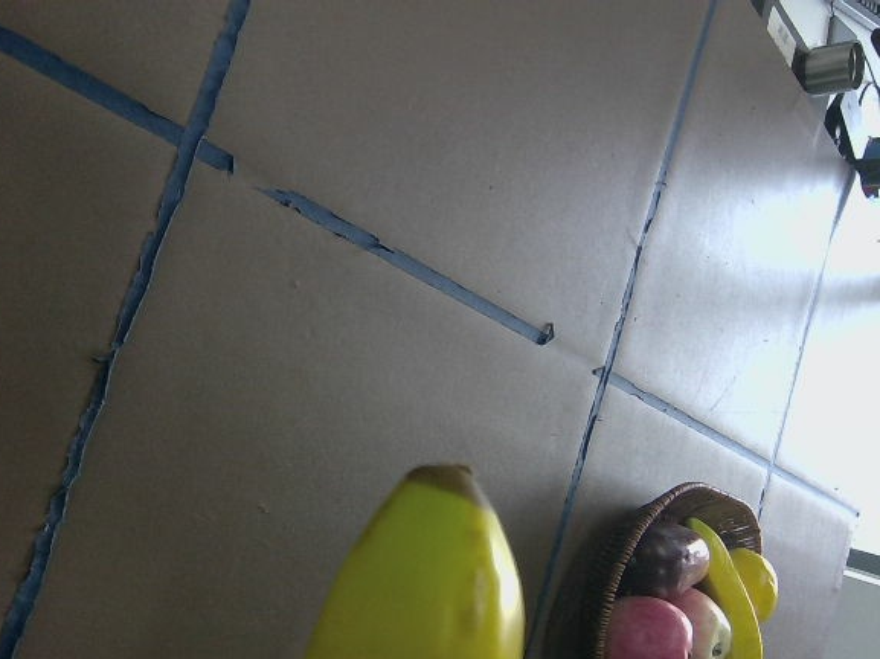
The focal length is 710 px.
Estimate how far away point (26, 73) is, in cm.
29.0
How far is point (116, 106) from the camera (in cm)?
31.5
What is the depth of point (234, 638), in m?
0.39
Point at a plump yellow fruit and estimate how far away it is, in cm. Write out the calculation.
Location: (417, 641)
Endpoints: (328, 598), (522, 598)
Size in the image = 522 − 328 = 194 px
Real size ≈ 4.4 cm
Distance from the camera = focal length × real size ÷ size in the image = 710 × 4.4 ÷ 194 = 16.1 cm
